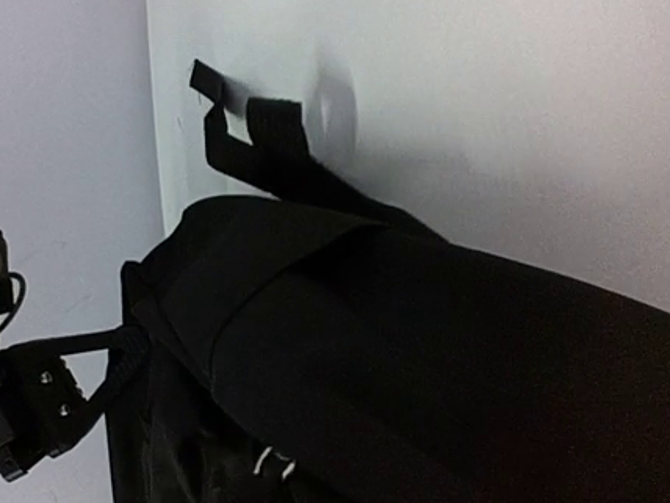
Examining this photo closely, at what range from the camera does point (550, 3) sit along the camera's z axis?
0.161 metres

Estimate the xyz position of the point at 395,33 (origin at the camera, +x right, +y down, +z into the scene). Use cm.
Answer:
(2.9, -9.7, 23.0)

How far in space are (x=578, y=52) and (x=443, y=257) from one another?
0.081 meters

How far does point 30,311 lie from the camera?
20.12 inches

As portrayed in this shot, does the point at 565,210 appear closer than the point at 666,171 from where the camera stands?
No

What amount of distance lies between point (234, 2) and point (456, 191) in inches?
10.27

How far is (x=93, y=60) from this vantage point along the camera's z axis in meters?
0.564

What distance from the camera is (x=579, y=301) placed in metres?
0.128

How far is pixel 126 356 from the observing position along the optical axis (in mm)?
283

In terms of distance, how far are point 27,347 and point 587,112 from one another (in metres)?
0.292

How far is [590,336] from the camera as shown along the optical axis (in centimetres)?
12.1

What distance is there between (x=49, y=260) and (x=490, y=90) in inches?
19.80

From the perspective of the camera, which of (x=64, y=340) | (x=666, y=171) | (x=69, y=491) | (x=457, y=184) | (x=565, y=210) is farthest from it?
(x=69, y=491)

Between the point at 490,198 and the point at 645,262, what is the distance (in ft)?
0.219

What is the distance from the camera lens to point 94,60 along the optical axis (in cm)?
56.5

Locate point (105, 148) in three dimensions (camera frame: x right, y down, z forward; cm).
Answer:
(-26.0, -11.8, 56.9)

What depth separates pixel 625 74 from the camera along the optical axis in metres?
0.143

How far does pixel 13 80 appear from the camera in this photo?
51.1 cm

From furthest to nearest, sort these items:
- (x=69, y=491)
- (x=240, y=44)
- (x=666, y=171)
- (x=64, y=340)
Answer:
(x=69, y=491)
(x=240, y=44)
(x=64, y=340)
(x=666, y=171)

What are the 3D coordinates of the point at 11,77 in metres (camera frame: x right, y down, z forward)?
(-0.361, -0.198, 0.510)

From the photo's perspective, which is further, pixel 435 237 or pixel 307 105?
pixel 307 105

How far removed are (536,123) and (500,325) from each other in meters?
0.079

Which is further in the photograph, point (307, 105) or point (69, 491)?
point (69, 491)
